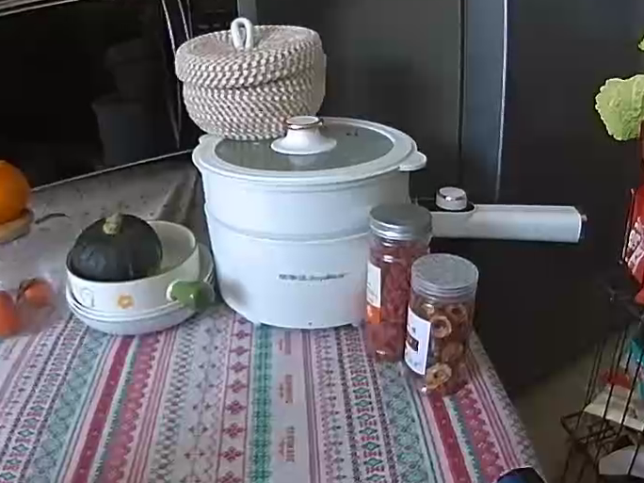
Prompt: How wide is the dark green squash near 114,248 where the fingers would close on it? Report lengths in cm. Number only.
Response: 10.0

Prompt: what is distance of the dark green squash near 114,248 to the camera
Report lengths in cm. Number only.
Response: 60.0

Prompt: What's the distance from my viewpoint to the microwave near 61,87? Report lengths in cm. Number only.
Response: 67.8

